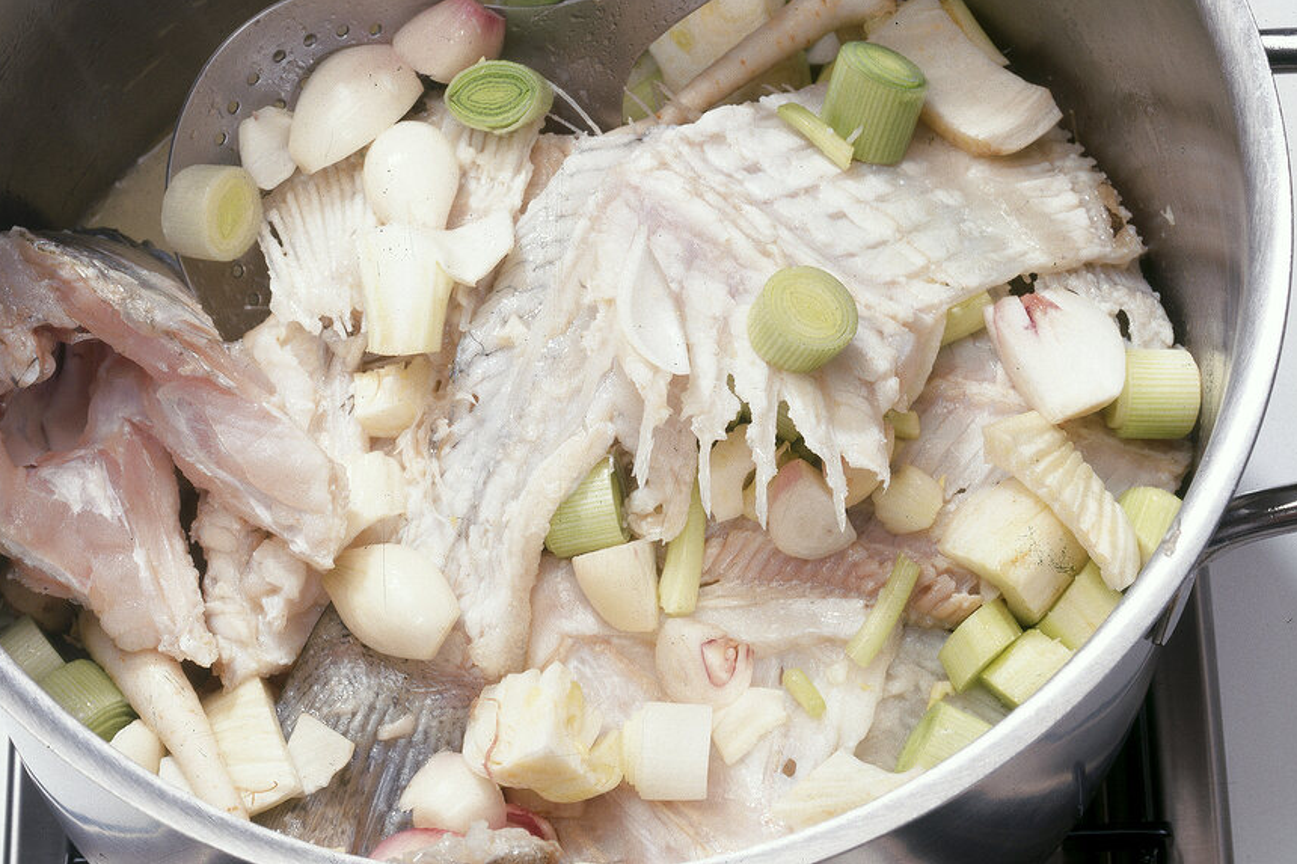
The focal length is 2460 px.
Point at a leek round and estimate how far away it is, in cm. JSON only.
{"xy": [801, 318], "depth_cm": 51.0}
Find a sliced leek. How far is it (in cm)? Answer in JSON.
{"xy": [873, 100], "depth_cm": 54.1}
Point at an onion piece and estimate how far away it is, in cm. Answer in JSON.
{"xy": [392, 599], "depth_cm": 52.0}
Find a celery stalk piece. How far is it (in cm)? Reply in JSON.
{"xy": [683, 563], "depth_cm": 52.3}
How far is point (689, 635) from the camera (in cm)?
51.7
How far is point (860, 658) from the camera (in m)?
0.51
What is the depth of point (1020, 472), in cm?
50.9
